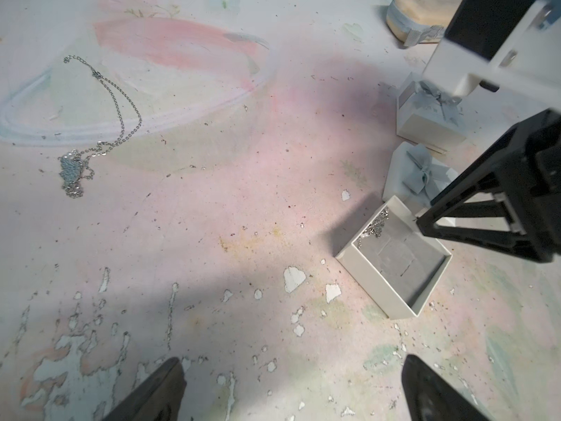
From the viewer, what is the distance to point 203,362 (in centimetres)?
15.2

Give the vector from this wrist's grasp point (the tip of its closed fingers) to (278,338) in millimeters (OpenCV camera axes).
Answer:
(-6, 31, 77)

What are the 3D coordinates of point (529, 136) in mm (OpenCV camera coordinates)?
(146, -40, 134)

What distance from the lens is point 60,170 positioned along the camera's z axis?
18.3 cm

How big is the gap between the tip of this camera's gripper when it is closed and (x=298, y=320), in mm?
88

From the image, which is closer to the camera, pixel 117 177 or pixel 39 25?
pixel 117 177

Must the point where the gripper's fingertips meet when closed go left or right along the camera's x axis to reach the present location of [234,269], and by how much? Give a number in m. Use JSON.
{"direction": "left", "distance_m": 0.040}

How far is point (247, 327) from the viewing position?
0.547ft

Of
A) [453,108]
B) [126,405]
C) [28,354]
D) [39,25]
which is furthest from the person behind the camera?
[453,108]

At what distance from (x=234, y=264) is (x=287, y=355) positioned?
0.243ft

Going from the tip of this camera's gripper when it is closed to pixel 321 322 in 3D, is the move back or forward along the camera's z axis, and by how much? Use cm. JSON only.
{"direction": "forward", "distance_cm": 8.8}

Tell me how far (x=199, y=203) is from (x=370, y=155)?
190 mm

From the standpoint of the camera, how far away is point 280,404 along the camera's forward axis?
0.152 meters

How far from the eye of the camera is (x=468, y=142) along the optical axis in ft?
1.067

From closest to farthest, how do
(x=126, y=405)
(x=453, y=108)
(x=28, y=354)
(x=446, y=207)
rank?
(x=126, y=405), (x=28, y=354), (x=446, y=207), (x=453, y=108)

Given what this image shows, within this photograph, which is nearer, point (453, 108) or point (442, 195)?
point (442, 195)

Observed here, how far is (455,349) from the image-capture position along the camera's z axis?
19.5 centimetres

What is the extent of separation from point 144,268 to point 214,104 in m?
0.157

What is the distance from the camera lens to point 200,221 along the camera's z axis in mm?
191

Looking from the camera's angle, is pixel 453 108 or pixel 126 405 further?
pixel 453 108

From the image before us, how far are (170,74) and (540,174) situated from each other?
0.974ft

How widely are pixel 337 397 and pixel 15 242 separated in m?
0.236

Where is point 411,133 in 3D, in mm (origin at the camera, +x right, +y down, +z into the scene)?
(160, -86, 286)

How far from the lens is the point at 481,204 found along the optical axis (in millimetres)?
163

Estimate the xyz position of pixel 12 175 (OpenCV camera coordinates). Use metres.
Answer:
(-0.186, -0.023, 0.175)

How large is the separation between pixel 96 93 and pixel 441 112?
35.2 cm

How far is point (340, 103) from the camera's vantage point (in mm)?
290
